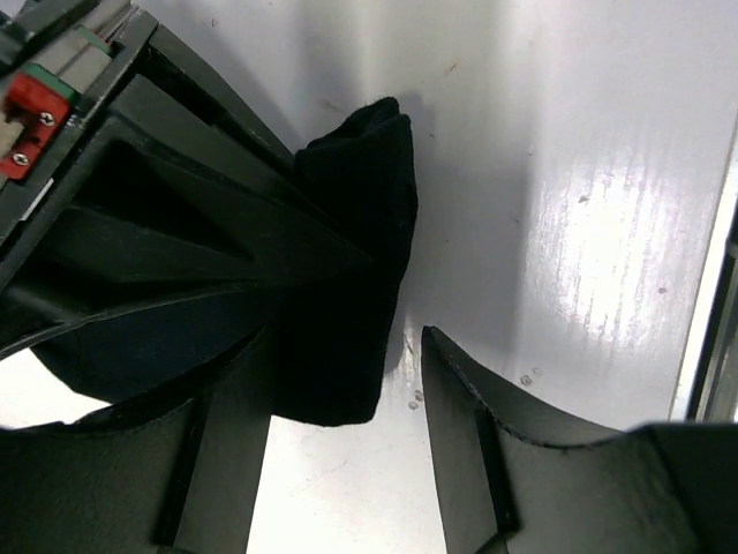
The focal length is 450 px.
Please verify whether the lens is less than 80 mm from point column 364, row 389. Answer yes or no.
no

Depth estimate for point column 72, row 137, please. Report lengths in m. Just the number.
0.081

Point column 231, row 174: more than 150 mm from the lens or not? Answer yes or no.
no

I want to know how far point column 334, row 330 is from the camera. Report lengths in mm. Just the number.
146

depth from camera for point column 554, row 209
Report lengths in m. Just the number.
0.137

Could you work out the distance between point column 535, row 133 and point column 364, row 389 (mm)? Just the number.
96

